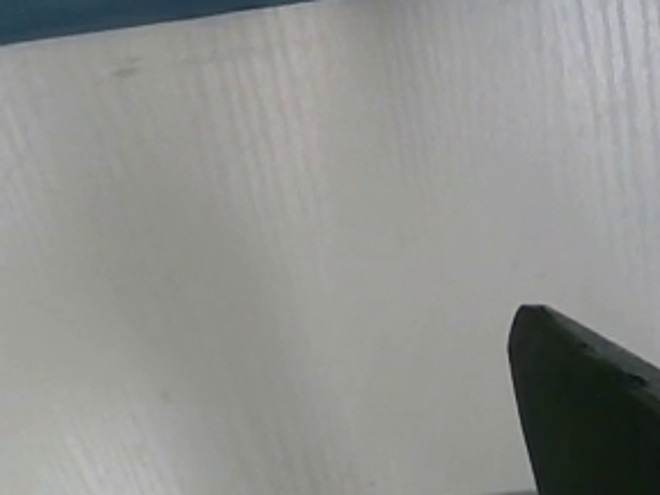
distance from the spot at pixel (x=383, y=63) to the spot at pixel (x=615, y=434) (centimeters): 14.9
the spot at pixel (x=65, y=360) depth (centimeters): 29.9
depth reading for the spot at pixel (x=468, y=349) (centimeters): 28.8
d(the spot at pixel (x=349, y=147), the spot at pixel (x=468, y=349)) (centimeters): 7.9
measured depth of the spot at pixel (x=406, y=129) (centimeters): 25.0
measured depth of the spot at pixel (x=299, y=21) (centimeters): 23.5
